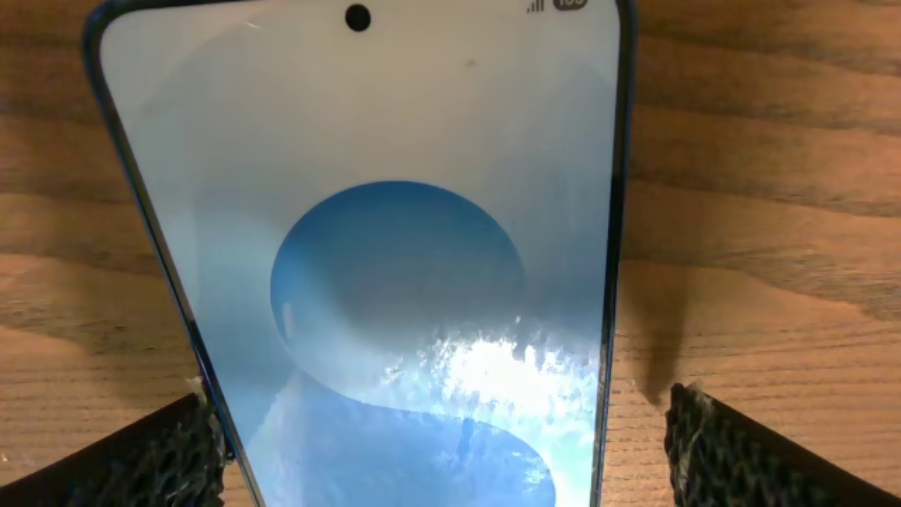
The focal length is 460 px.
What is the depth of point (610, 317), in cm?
9.2
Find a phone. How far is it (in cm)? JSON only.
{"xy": [370, 145], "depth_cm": 7.5}
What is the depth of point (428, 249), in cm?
8.2
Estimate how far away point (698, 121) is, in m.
0.08
